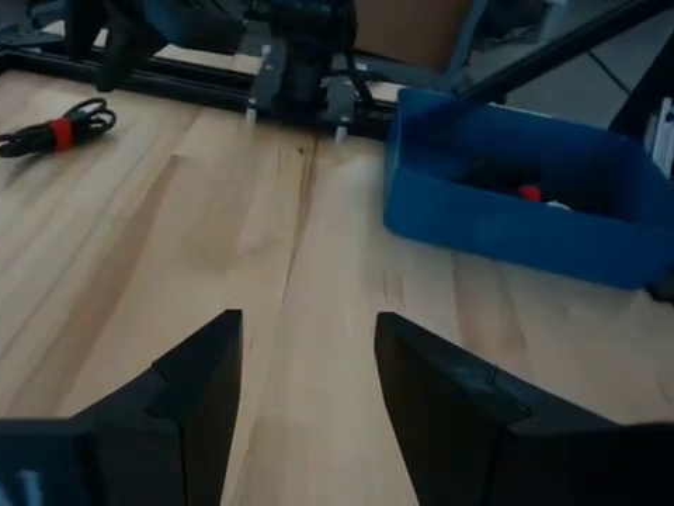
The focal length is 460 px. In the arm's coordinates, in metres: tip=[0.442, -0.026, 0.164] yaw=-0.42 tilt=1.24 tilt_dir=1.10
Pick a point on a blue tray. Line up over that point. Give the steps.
Blue tray: pixel (618, 250)
Spot straight below the gripper: below the picture
Error right in the picture ≈ 0.292 m
Error up in the picture ≈ 0.218 m
Picture right, in the arm's axes = (cos(yaw), sin(yaw)) = (cos(-0.42), sin(-0.42)) = (0.913, -0.408)
Picture up, in the arm's axes = (-sin(yaw), cos(yaw)) = (0.408, 0.913)
Move = error right × picture right + error up × picture up = 0.292 × (0.913, -0.408) + 0.218 × (0.408, 0.913) = (0.356, 0.080) m
Goal = tip + move = (0.442, -0.026) + (0.356, 0.080) = (0.798, 0.054) m
Length of the move = √(0.356² + 0.080²) = 0.365 m
Lined up already (within 0.02 m)? 0.365 ≥ 0.02, so no
